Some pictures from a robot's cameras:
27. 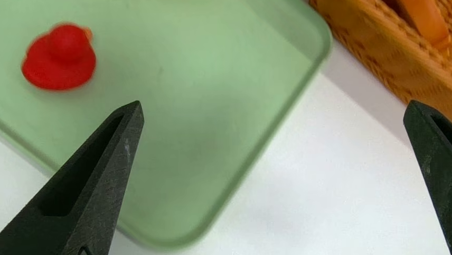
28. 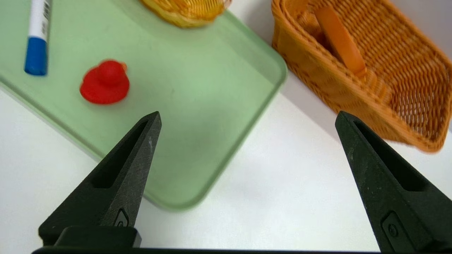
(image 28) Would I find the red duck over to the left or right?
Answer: left
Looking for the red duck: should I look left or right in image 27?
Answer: left
